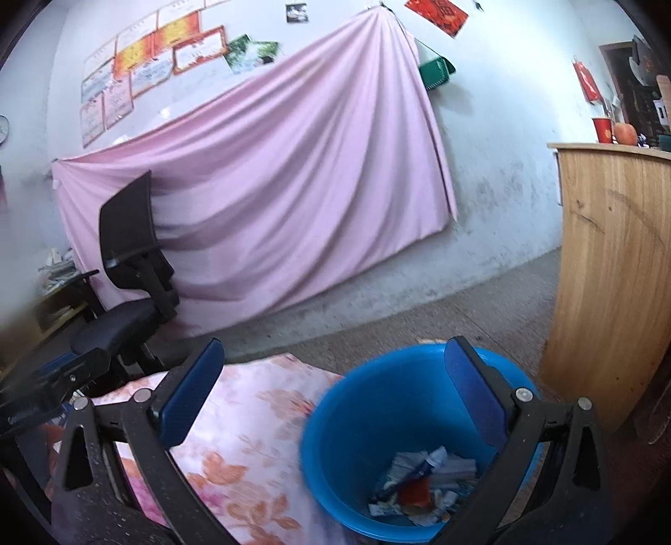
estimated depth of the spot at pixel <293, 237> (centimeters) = 101
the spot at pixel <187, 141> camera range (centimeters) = 83
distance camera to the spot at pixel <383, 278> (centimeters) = 117
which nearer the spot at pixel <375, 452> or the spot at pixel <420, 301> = spot at pixel <375, 452>
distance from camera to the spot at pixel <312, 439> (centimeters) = 24
